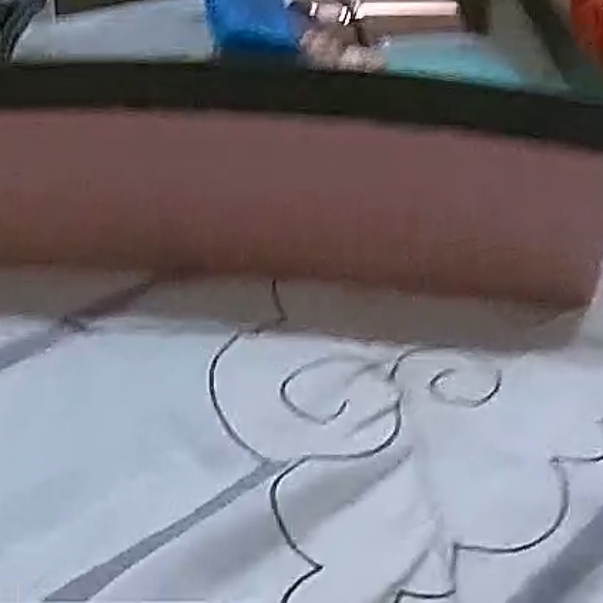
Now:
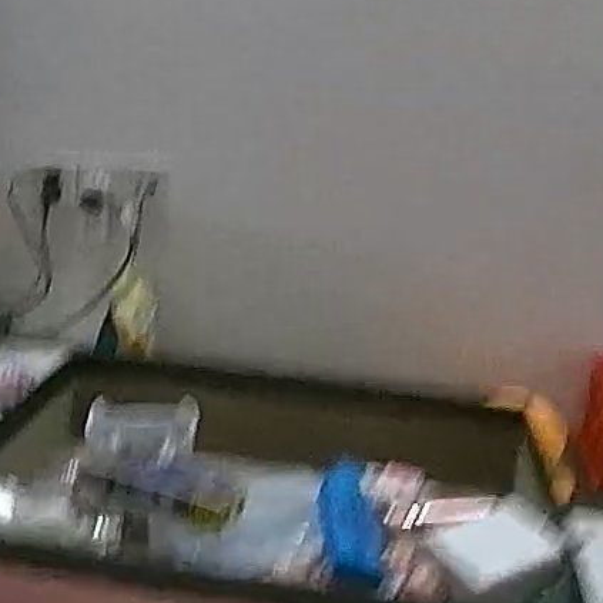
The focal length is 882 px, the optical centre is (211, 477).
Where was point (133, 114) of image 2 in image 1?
out of view
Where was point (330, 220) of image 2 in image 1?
out of view
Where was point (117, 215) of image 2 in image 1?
out of view
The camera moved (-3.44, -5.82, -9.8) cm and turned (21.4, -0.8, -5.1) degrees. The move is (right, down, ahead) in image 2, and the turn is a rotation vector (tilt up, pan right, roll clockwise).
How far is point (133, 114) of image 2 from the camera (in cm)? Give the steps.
Match in image 1: out of view, so can't triangulate
Estimated depth: about 135.6 cm
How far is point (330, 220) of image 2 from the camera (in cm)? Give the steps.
Match in image 1: out of view, so can't triangulate
Estimated depth: about 135.7 cm
